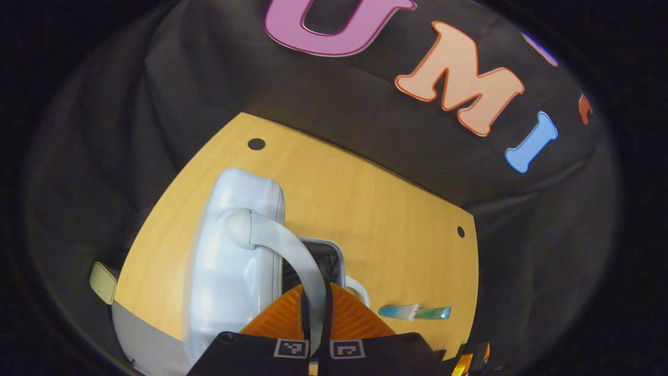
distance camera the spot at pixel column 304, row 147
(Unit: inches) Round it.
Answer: ~25 in
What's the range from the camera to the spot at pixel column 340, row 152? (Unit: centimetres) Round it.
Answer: ~67 cm
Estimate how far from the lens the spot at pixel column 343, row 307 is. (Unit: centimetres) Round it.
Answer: ~10 cm
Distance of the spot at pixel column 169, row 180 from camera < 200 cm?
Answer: yes
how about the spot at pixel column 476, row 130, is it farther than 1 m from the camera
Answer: no
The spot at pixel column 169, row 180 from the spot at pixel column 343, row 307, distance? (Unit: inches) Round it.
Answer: ~42 in
